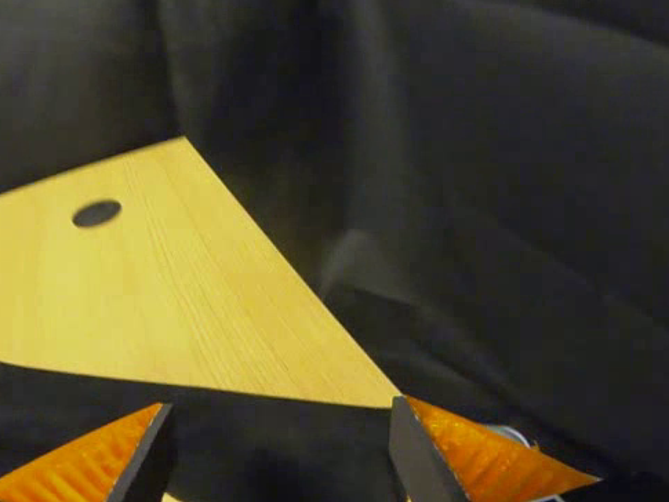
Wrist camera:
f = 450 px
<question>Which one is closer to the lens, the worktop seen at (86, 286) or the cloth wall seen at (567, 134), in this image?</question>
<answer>the worktop</answer>
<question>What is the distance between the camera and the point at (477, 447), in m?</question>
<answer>0.108 m</answer>
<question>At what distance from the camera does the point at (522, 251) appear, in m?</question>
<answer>0.667 m</answer>
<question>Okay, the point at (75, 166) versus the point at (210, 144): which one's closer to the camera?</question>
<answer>the point at (75, 166)</answer>
